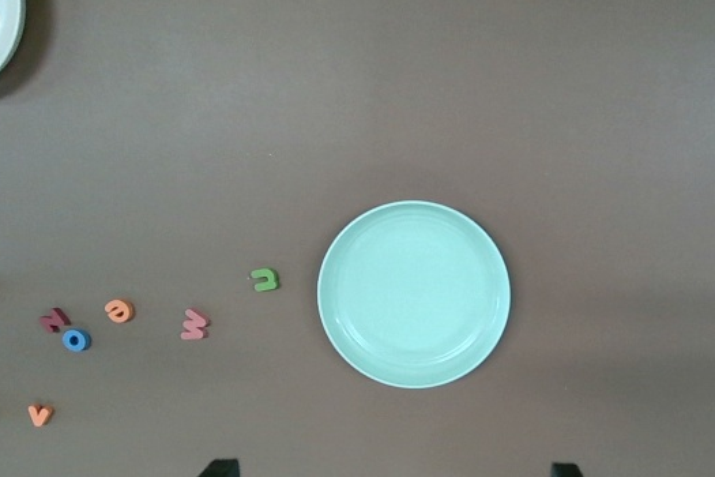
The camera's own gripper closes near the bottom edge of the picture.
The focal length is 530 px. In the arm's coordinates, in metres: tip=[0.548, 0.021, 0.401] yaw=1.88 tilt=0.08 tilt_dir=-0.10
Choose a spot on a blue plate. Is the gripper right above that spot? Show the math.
Blue plate: at (414, 286)
Spot straight below the gripper: (432, 268)
Error right in the picture ~ -0.020 m
Error up in the picture ~ -0.020 m
Picture right, in the arm's axes = (cos(yaw), sin(yaw)) = (cos(1.88), sin(1.88)) = (-0.304, 0.953)
Picture up, in the arm's axes = (-sin(yaw), cos(yaw)) = (-0.953, -0.304)
Move = error right * picture right + error up * picture up = -0.020 * (-0.304, 0.953) + (-0.020) * (-0.953, -0.304) = (0.025, -0.013) m
Target = tip + move = (0.548, 0.021) + (0.025, -0.013) = (0.573, 0.008) m
Length of the move = sqrt(0.025**2 + (-0.013)**2) = 0.028 m
Lined up (within 0.02 m)? 0.028 >= 0.02, so no
